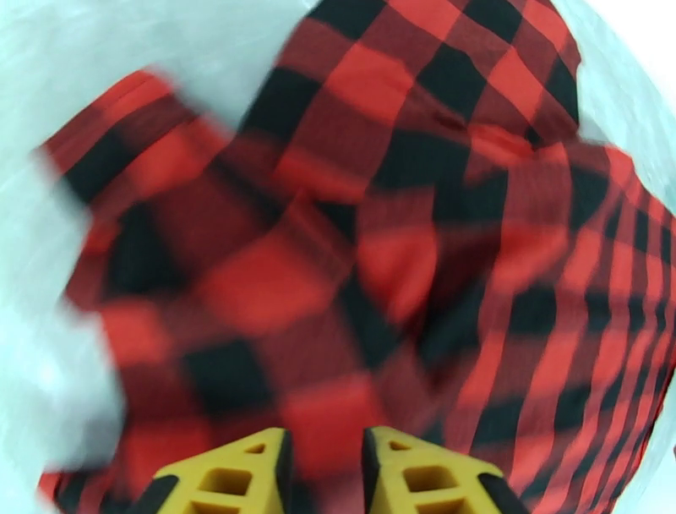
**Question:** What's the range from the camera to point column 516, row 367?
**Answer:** Around 18.9 centimeters.

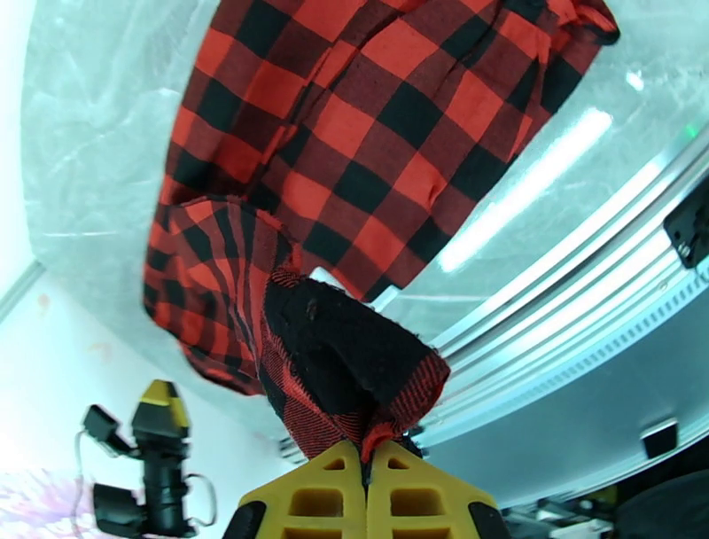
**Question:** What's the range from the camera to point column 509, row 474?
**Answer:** Around 57.4 centimeters.

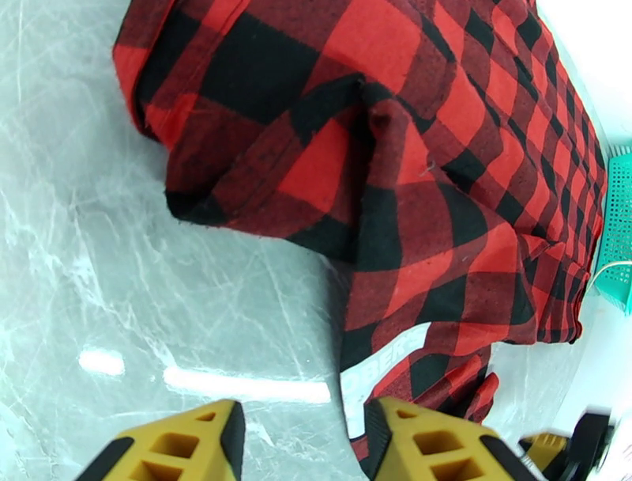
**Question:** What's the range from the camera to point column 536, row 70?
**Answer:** Around 24.9 centimeters.

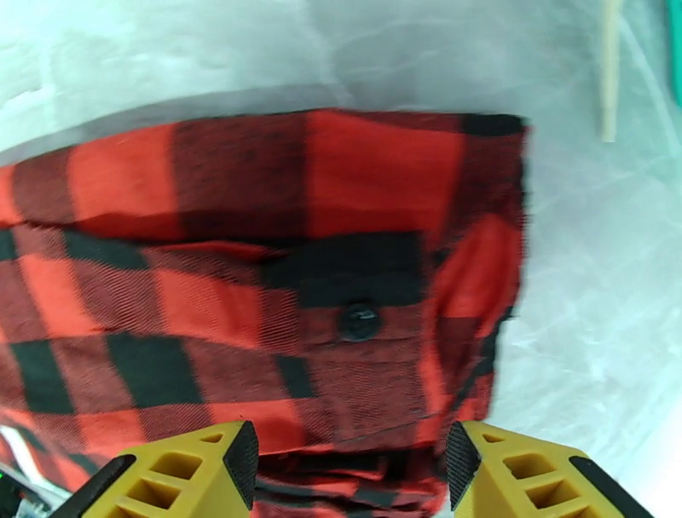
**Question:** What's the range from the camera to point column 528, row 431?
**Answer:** Around 17.0 centimeters.

